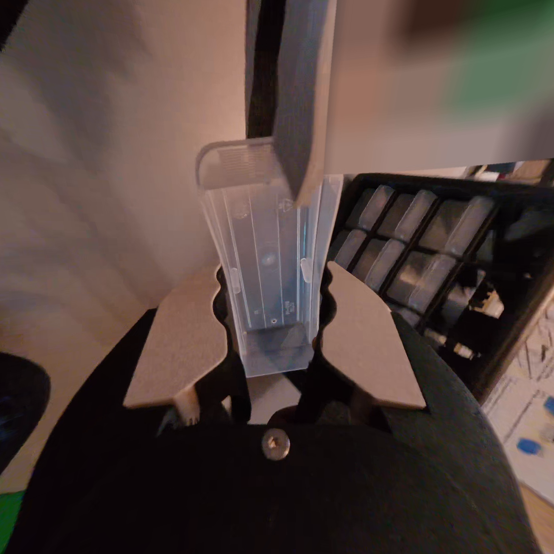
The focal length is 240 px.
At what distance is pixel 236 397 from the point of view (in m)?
0.34

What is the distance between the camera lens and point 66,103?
0.14 m

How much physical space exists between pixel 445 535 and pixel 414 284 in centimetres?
22.1

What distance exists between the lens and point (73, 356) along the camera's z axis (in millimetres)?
200

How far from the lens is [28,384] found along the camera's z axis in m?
0.18

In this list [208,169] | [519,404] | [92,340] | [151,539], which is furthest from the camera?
[519,404]

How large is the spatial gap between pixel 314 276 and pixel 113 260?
0.17 meters

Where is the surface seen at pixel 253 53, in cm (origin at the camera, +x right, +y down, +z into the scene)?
(-1.0, -9.5, 10.2)

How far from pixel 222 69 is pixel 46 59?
0.11 m

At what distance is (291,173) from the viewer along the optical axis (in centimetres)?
8.2

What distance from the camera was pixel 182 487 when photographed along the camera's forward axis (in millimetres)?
43

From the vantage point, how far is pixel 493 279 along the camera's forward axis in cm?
19.4

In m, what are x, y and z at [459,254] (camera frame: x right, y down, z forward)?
(0.162, -0.020, 0.214)

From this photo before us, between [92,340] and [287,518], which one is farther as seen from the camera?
[92,340]

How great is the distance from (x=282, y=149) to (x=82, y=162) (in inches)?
6.17

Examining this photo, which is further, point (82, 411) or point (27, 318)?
point (27, 318)

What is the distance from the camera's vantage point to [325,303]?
10.2 cm

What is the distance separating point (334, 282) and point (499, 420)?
0.51 meters

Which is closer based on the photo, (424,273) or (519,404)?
(424,273)

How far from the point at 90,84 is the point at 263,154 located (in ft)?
0.48

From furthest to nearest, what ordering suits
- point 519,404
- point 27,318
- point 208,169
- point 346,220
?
point 519,404, point 346,220, point 27,318, point 208,169

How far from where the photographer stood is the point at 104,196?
0.565 ft

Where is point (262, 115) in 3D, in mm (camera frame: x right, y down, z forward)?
(-7, -77, 115)
